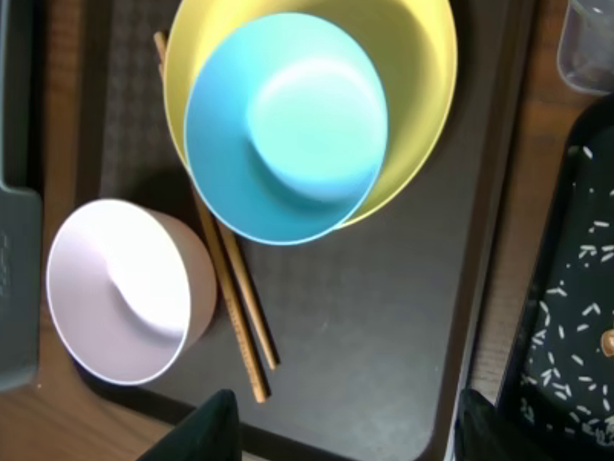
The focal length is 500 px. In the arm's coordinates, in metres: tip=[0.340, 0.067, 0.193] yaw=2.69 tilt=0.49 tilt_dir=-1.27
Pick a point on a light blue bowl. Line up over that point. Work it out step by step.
Light blue bowl: at (287, 109)
Where the gripper would land: (463, 289)
Error right in the picture ≈ -0.108 m
Error up in the picture ≈ 0.106 m
Picture right, in the arm's axes = (cos(yaw), sin(yaw)) = (cos(2.69), sin(2.69)) = (-0.900, 0.436)
Picture up, in the arm's axes = (-sin(yaw), cos(yaw)) = (-0.436, -0.900)
Move = error right * picture right + error up * picture up = -0.108 * (-0.900, 0.436) + 0.106 * (-0.436, -0.900) = (0.051, -0.142) m
Target = tip + move = (0.340, 0.067) + (0.051, -0.142) = (0.391, -0.075) m
Distance to move = sqrt(0.051^2 + (-0.142)^2) = 0.151 m
Lined up before the move (within 0.02 m)? 0.151 >= 0.02, so no
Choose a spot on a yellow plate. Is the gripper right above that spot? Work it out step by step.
Yellow plate: at (392, 11)
Where the gripper would land: (463, 289)
Error right in the picture ≈ -0.043 m
Error up in the picture ≈ 0.157 m
Picture right, in the arm's axes = (cos(yaw), sin(yaw)) = (cos(2.69), sin(2.69)) = (-0.900, 0.436)
Picture up, in the arm's axes = (-sin(yaw), cos(yaw)) = (-0.436, -0.900)
Move = error right * picture right + error up * picture up = -0.043 * (-0.900, 0.436) + 0.157 * (-0.436, -0.900) = (-0.030, -0.160) m
Target = tip + move = (0.340, 0.067) + (-0.030, -0.160) = (0.310, -0.093) m
Distance to move = sqrt((-0.030)^2 + (-0.160)^2) = 0.163 m
Lined up (within 0.02 m)? 0.163 >= 0.02, so no
